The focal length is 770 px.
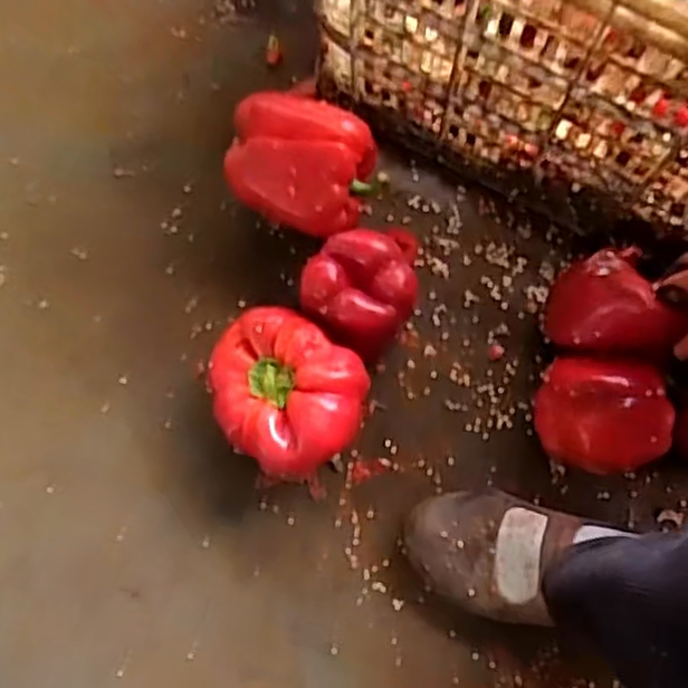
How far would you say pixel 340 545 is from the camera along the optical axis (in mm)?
624

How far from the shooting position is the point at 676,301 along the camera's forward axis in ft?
1.801

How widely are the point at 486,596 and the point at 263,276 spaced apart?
333 mm

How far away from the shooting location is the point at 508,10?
0.503 m

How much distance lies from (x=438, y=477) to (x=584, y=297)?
189 millimetres

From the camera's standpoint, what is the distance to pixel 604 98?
524mm

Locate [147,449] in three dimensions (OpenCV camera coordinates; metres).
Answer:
(-0.164, 0.090, 0.647)

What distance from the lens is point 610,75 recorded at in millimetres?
502

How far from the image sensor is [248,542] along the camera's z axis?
62.6cm

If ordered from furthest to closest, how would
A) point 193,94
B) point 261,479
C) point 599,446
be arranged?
point 193,94
point 261,479
point 599,446

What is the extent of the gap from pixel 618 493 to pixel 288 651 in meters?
0.305

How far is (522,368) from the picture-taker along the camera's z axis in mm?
662

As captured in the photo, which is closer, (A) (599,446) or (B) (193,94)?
(A) (599,446)

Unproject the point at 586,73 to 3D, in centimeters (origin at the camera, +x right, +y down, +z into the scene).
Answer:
(16.0, -17.6, 51.3)

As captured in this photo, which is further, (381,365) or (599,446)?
(381,365)

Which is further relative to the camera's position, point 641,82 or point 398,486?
point 398,486

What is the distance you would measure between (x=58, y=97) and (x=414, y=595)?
0.558 metres

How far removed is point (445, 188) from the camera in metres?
0.706

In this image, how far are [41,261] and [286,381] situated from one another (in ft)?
0.900

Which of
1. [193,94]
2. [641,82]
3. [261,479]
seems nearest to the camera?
[641,82]

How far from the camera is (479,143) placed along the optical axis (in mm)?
685

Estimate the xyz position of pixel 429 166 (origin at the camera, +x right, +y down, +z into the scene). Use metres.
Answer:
(0.079, -0.160, 0.712)

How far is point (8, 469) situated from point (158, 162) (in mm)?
301
